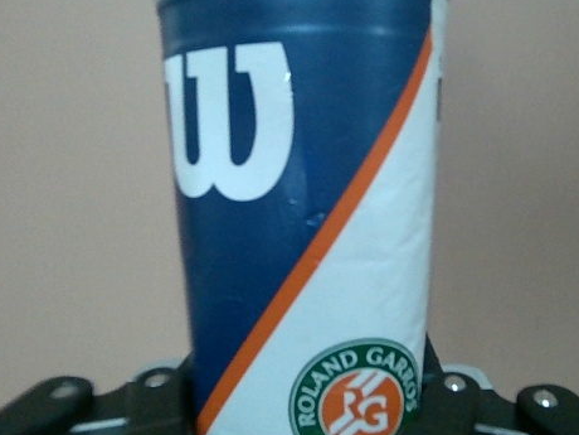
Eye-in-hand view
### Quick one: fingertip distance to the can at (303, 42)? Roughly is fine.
4 inches.

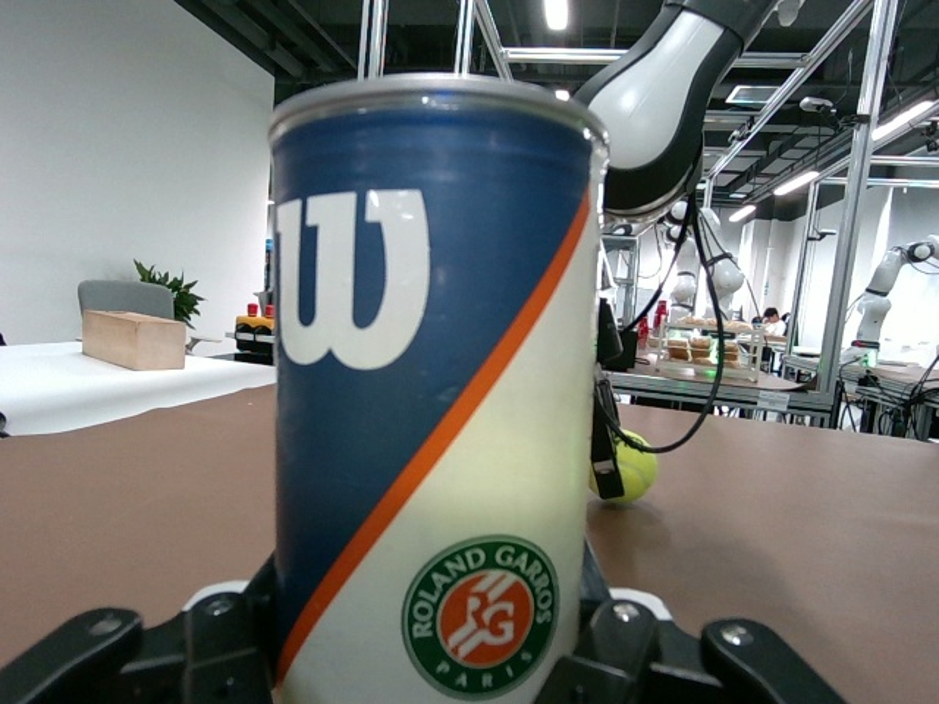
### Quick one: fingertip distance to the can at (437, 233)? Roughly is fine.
4 inches.

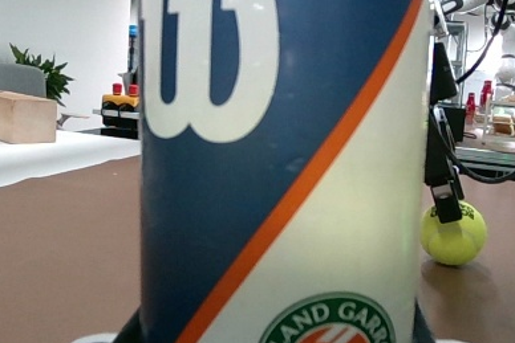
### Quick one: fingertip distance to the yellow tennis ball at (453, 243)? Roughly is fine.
15 inches.

